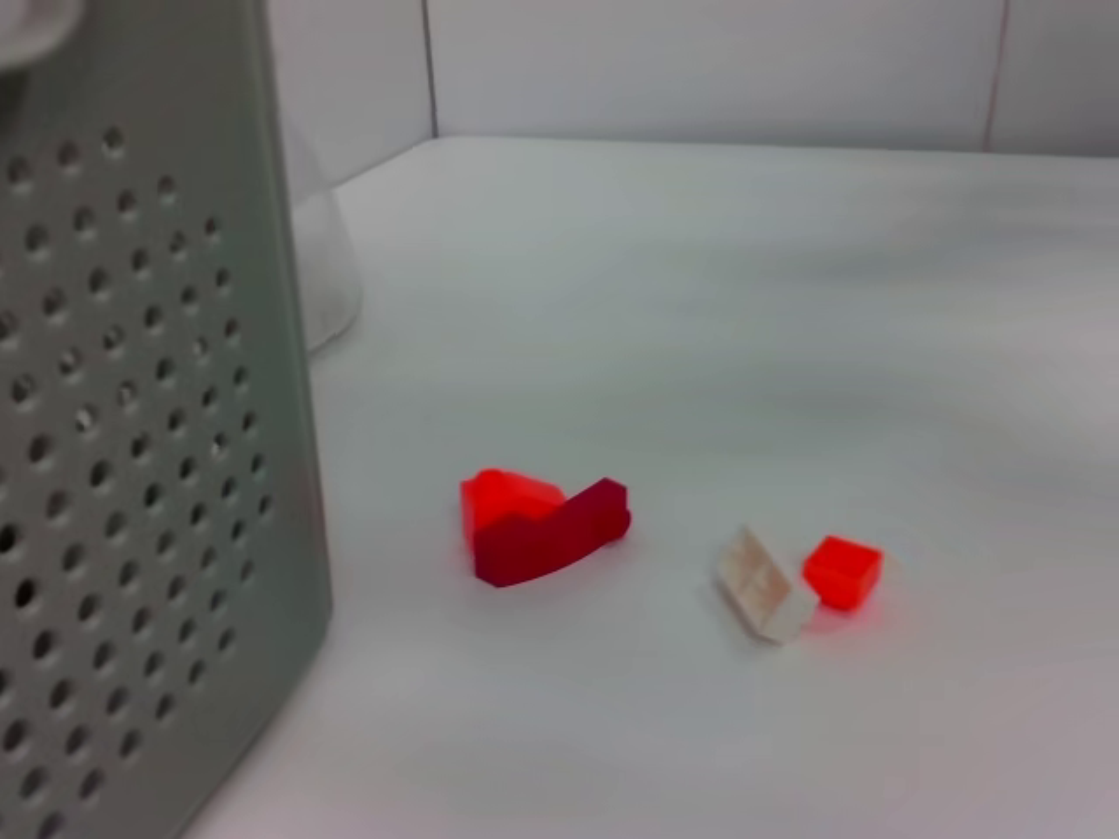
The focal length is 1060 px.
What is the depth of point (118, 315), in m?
0.180
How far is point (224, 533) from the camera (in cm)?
21.6
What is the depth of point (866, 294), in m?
0.482
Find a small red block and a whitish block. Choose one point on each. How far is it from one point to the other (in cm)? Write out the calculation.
Small red block: pixel (841, 568), depth ≈ 28.0 cm
Whitish block: pixel (771, 595), depth ≈ 27.4 cm
Offset across the image ≈ 2.0 cm
Depth offset = 28.0 − 27.4 = 0.6 cm
Total distance = √(offset across the image² + depth offset²) = √(2.0² + 0.6²) = 2.1 cm
